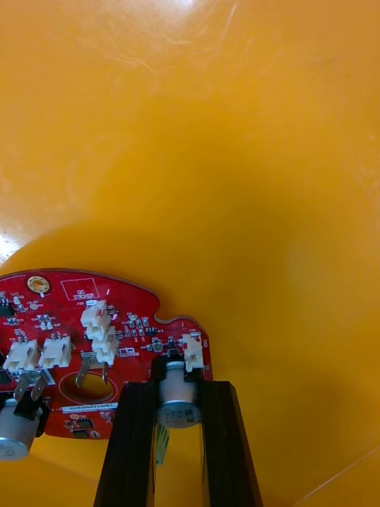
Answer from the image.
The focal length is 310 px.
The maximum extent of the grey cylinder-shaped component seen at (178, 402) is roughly 2 cm.
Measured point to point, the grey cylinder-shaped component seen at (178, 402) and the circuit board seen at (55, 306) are 5 cm apart.
